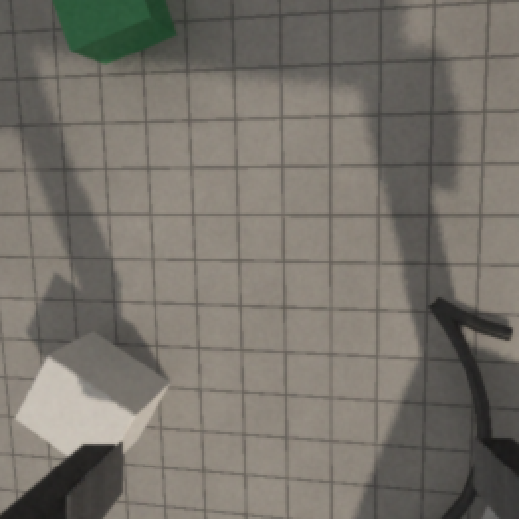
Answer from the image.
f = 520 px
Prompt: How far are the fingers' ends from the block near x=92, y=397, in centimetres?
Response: It's 7.1 centimetres.

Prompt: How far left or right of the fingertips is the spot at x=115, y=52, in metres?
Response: Something like 0.060 metres to the left.

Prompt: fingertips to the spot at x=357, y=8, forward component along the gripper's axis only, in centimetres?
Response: 1.2 centimetres.

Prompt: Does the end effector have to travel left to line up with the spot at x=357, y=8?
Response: No

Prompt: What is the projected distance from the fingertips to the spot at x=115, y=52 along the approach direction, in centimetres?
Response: 2.2 centimetres or so.

